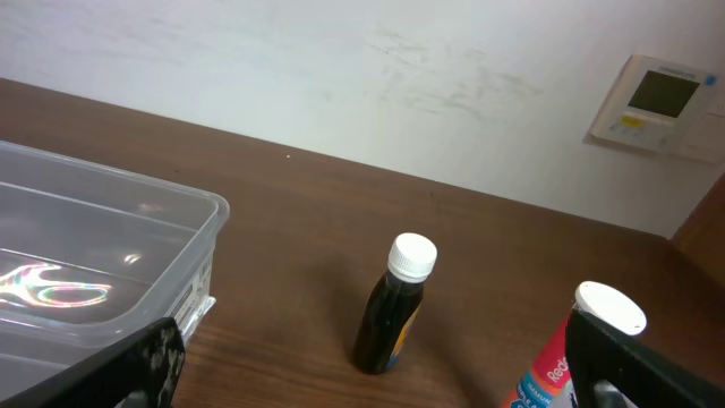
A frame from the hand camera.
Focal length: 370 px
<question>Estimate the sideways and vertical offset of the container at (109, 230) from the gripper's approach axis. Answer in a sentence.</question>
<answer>It's 20.1 cm to the left and 7.1 cm down in the gripper's frame.</answer>
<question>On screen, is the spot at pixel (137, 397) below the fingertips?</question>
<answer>Yes.</answer>
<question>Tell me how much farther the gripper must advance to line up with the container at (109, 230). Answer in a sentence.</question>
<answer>The axial distance from the jaws to the container at (109, 230) is 18.3 cm.</answer>
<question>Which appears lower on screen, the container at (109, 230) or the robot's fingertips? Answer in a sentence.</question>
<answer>The robot's fingertips are lower in the image.</answer>
